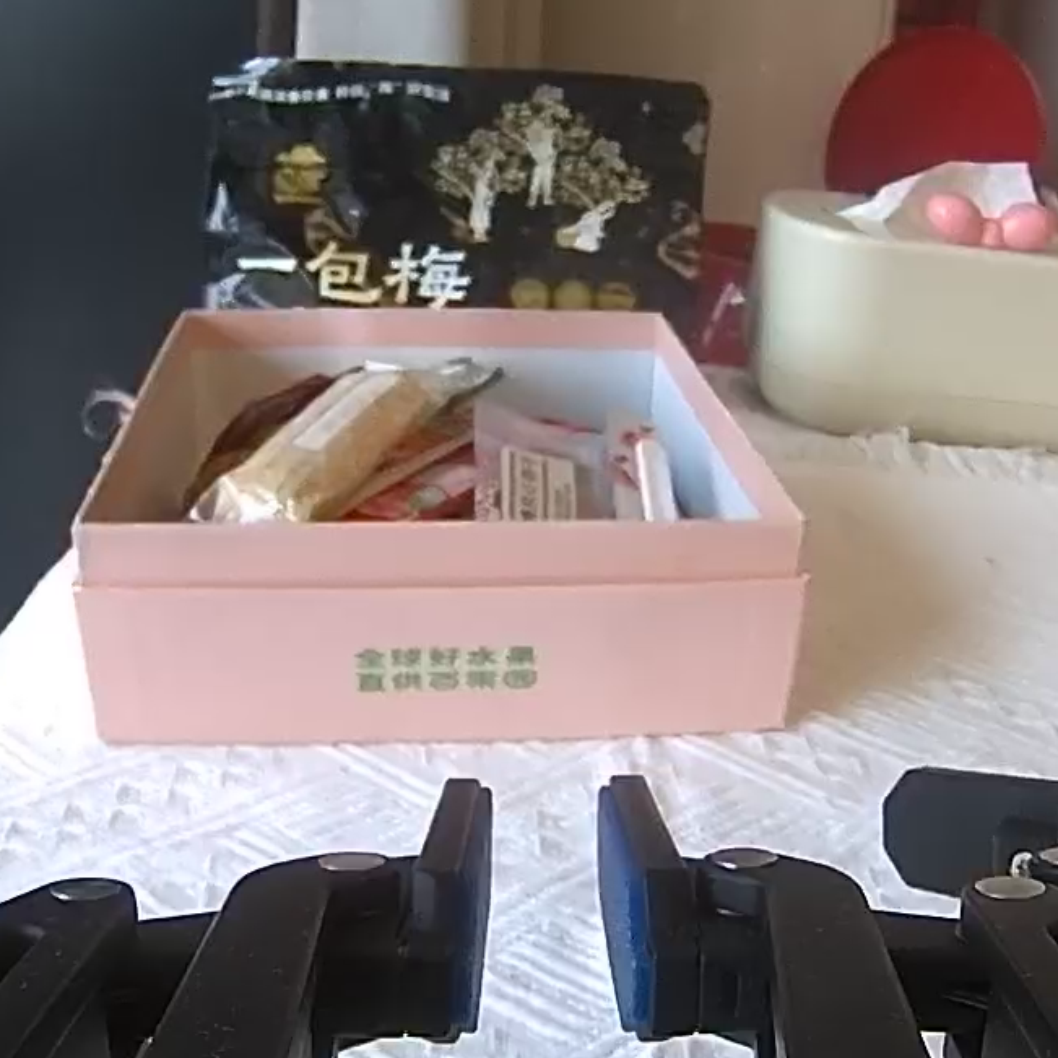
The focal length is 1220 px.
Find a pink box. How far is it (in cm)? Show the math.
Pixel: (215, 629)
Opposite edges: (75, 525), (802, 525)
Size in the image = 802 - 75 = 727 px
True size ≈ 19.1 cm
Distance = focal length * true size / size in the image = 1220 * 19.1 / 727 = 32.1 cm
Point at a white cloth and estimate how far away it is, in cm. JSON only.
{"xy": [1000, 607], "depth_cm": 42.3}
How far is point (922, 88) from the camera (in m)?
0.842
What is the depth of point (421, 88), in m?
0.536
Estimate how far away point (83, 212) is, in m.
0.717
